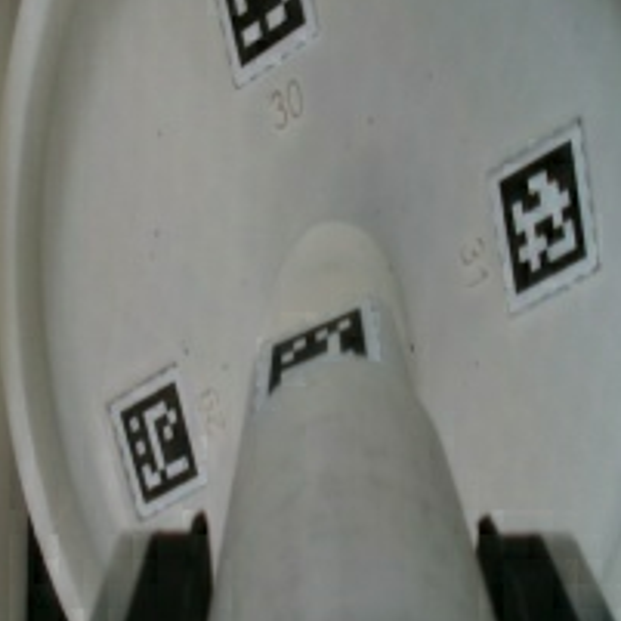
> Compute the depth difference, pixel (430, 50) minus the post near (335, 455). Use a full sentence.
In this image, pixel (430, 50) is behind the post near (335, 455) by roughly 6.5 cm.
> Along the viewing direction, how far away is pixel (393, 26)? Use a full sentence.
The camera is separated from pixel (393, 26) by 13.5 cm.
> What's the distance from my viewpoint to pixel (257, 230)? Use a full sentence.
Pixel (257, 230) appears at a camera distance of 14.7 cm.
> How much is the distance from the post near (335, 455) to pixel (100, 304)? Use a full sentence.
Going straight from the post near (335, 455) to pixel (100, 304) covers 11.1 cm.
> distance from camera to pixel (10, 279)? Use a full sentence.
The range from the camera to pixel (10, 279) is 14.3 cm.
